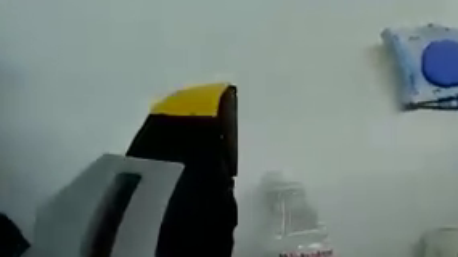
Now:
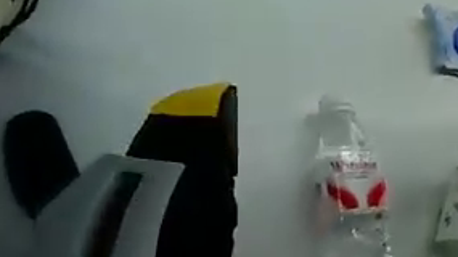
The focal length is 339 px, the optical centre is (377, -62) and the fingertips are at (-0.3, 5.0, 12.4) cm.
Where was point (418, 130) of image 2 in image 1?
[387, 185]
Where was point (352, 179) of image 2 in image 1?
out of view
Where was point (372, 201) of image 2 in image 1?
out of view
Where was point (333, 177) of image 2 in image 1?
out of view
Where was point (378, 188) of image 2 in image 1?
out of view
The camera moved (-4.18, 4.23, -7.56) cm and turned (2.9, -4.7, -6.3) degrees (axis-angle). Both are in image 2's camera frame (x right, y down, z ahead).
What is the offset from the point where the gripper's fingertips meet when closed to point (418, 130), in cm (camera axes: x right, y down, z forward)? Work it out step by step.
In image 1: (387, 185)
Lens distortion: too large to triangulate
Estimated depth ~ 33.0 cm
Right of the camera ~ 4.6 cm
Down from the camera ~ 21.3 cm
From the fingertips = (right, down, depth) - fingertips = (4.6, 21.3, 33.0) - (-0.3, 5.0, 12.4) = (4.9, 16.3, 20.6) cm
Between the fingers? no
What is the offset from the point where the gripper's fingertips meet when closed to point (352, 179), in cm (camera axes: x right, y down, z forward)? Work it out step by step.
In image 1: out of view, so can't triangulate
Estimated depth ~ 20.5 cm
Right of the camera ~ -1.8 cm
Down from the camera ~ 17.9 cm
From the fingertips = (right, down, depth) - fingertips = (-1.8, 17.9, 20.5) - (-0.3, 5.0, 12.4) = (-1.5, 12.9, 8.1) cm
Between the fingers? no
